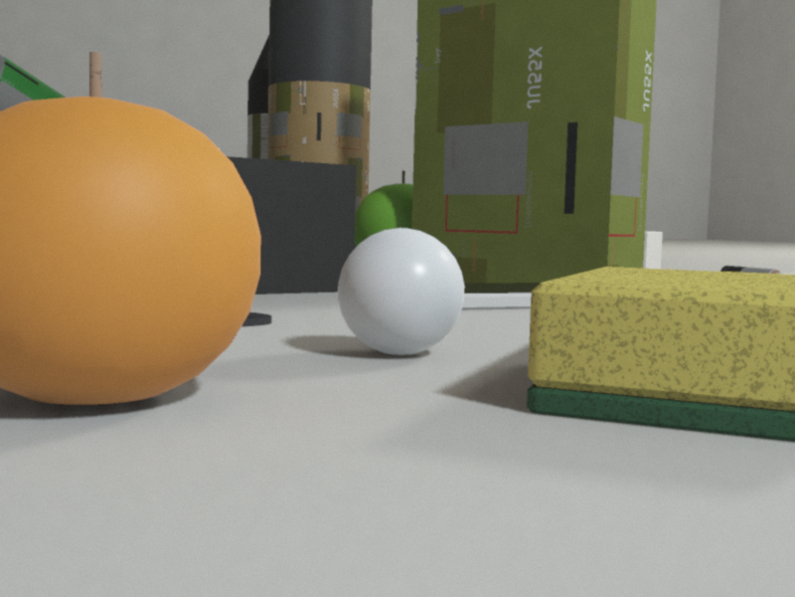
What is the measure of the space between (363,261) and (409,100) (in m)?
3.47

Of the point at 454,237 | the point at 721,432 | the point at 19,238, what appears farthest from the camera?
the point at 454,237

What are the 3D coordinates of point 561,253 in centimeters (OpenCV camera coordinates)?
(10.6, -2.9, 54.9)

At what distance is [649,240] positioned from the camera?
0.70m

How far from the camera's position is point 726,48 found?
408.3 cm

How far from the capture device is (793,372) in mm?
168

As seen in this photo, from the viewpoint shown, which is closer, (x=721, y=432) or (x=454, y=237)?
(x=721, y=432)

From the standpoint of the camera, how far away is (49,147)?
0.523 feet

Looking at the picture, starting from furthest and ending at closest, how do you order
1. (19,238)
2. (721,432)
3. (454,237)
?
(454,237) > (721,432) > (19,238)

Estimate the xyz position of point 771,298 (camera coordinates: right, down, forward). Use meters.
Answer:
(0.075, 0.000, 0.170)

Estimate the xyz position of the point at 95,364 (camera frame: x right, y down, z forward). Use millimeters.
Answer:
(-58, 13, 165)

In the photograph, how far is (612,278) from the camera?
21.4 centimetres

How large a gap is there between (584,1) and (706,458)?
0.43m

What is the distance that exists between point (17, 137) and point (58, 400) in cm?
5.3

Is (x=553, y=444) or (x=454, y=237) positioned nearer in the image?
(x=553, y=444)

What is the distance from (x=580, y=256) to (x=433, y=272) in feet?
1.01

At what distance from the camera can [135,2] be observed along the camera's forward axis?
3214mm

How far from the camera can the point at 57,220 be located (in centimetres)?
15.5

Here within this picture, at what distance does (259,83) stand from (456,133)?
349mm

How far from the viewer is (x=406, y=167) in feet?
11.97

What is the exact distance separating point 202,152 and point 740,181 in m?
4.20

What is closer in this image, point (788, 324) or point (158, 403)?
point (788, 324)

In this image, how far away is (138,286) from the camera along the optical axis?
0.16 m
